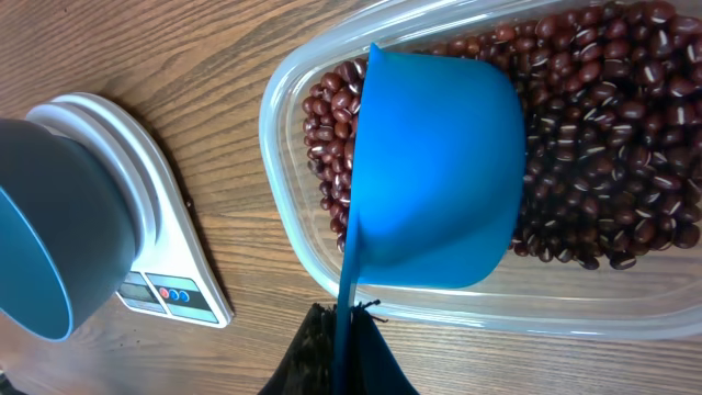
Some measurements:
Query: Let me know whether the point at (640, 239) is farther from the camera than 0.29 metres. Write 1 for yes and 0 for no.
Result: 0
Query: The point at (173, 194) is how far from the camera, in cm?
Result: 27.5 centimetres.
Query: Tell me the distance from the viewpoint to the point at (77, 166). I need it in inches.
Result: 9.1 inches.
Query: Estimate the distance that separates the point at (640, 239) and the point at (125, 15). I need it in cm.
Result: 31.4 centimetres.
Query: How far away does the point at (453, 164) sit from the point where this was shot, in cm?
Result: 9.9 centimetres.
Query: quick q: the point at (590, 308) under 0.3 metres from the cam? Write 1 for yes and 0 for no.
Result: 1
